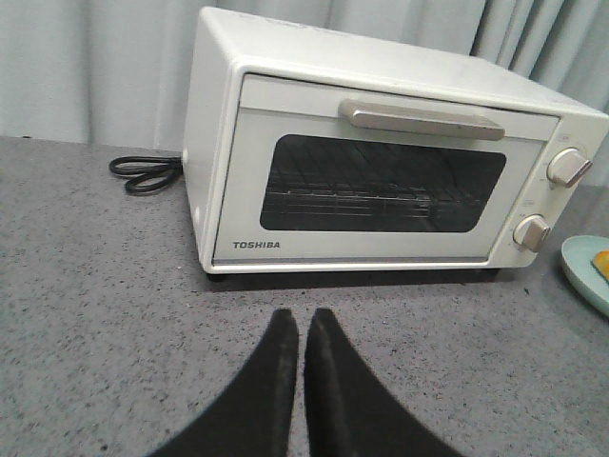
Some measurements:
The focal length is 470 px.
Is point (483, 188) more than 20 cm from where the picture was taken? yes
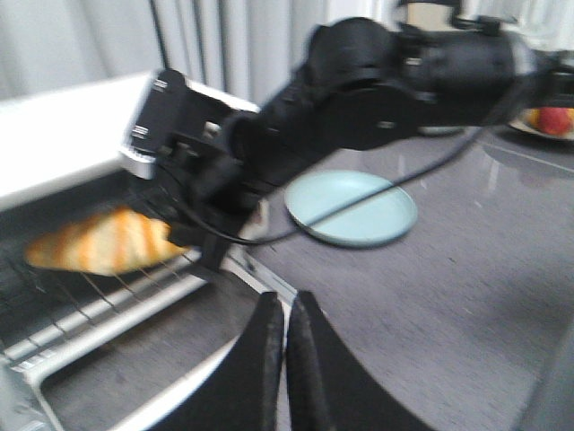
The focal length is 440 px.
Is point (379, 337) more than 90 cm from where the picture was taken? no
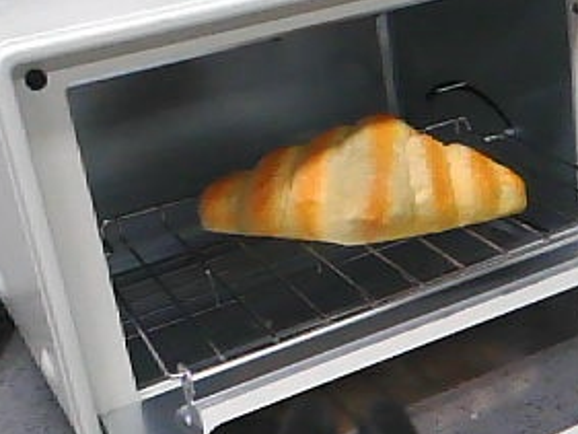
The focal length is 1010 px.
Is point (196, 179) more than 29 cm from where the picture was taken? yes
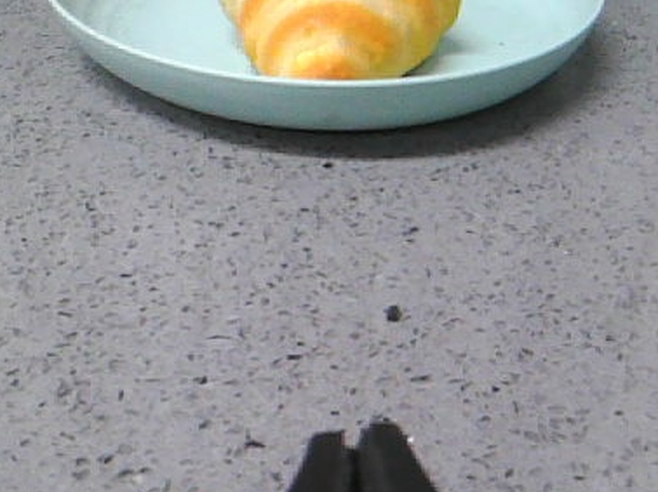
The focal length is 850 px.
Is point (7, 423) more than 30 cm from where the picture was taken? no
